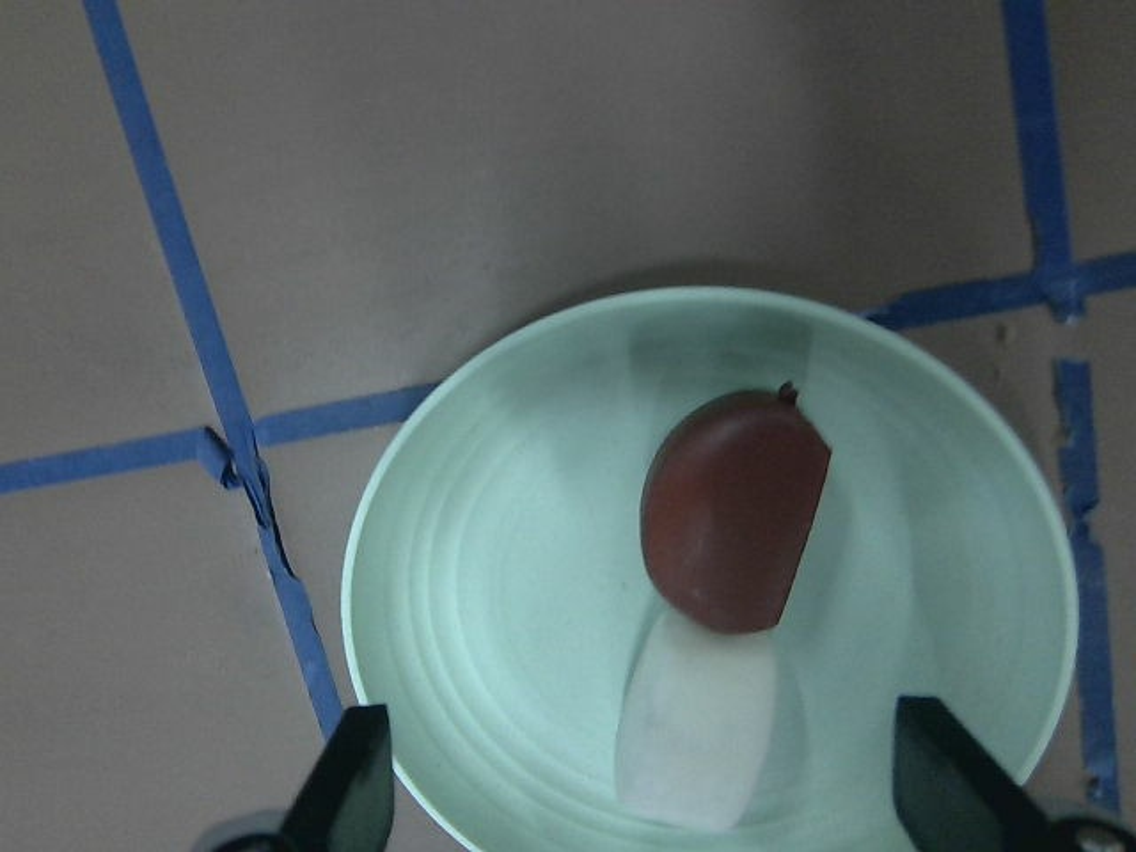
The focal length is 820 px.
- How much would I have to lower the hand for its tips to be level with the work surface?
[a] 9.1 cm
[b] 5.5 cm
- [a] 9.1 cm
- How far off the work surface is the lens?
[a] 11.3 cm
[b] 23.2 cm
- [b] 23.2 cm
